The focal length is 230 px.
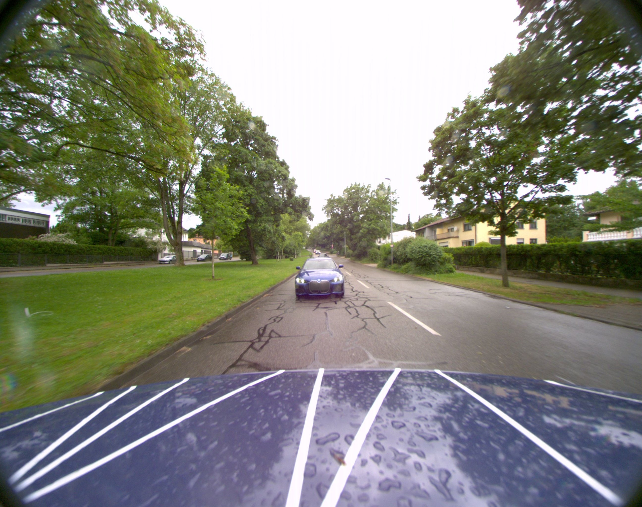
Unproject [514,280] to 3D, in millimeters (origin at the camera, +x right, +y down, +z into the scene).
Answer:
(10562, 1324, 12422)

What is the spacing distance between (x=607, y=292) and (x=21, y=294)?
68.7 feet

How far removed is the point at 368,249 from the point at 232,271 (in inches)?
843

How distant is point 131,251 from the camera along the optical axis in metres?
33.1

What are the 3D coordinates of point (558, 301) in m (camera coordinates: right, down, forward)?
(7.92, 1.51, 7.57)

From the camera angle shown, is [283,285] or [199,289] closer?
[199,289]

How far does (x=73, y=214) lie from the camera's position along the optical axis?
92.4 ft

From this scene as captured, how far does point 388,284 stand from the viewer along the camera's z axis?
472 inches

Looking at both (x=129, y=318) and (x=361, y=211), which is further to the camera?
(x=361, y=211)

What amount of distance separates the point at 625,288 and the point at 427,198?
809cm

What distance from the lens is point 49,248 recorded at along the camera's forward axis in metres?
22.7

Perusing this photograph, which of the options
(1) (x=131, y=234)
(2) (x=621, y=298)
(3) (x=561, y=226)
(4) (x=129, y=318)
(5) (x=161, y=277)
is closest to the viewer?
(4) (x=129, y=318)

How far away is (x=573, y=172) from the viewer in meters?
7.01

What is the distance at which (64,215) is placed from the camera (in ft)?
92.0

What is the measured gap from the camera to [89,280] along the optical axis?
11.3m

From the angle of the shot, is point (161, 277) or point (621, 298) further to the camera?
point (161, 277)

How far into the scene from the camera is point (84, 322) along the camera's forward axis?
513 cm

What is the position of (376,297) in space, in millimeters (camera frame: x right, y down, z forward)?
(2021, 1548, 8387)

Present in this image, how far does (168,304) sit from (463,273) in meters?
16.0

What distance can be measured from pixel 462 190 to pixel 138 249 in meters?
42.5

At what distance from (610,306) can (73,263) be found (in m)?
40.7

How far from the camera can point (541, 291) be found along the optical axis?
8.86m

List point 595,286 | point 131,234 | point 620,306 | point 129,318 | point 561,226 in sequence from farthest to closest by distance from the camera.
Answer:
point 561,226 > point 131,234 > point 595,286 > point 620,306 > point 129,318
